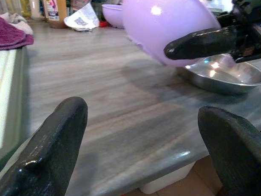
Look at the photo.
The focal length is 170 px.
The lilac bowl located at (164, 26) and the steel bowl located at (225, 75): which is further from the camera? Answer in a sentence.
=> Ranking the lilac bowl located at (164, 26) and the steel bowl located at (225, 75) by depth, the farther comes out as the steel bowl.
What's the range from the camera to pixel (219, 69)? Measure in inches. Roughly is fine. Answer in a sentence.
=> The range from the camera to pixel (219, 69) is 13in.
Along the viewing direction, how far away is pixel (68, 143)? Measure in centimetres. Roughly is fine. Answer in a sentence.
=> The camera sees pixel (68, 143) at a depth of 7cm.
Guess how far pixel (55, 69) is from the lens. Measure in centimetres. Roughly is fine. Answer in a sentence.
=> Relative to the camera, pixel (55, 69) sits at a depth of 29cm.
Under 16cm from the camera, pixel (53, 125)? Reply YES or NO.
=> YES.
